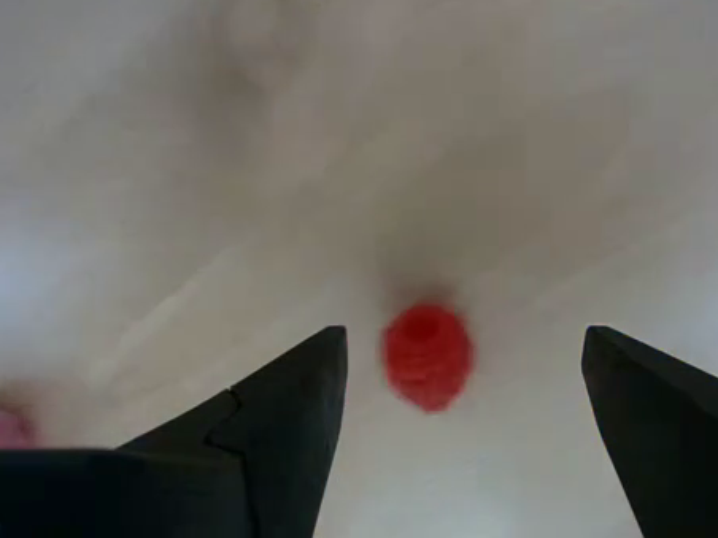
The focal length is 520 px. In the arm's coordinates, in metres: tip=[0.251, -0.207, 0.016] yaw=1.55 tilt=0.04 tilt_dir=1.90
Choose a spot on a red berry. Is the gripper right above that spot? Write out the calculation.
Red berry: pixel (426, 353)
Going straight down, the gripper lands at: (445, 318)
Error right in the picture: about -0.005 m
Error up in the picture: about -0.007 m
Picture right, in the arm's axes = (cos(yaw), sin(yaw)) = (cos(1.55), sin(1.55)) = (0.021, 1.000)
Picture up, in the arm's axes = (-sin(yaw), cos(yaw)) = (-1.000, 0.021)
Move = error right * picture right + error up * picture up = -0.005 * (0.021, 1.000) + (-0.007) * (-1.000, 0.021) = (0.007, -0.005) m
Goal = tip + move = (0.251, -0.207) + (0.007, -0.005) = (0.258, -0.212) m
Distance to move = sqrt(0.007^2 + (-0.005)^2) = 0.009 m
Lined up (within 0.02 m)? 0.009 < 0.02, so yes
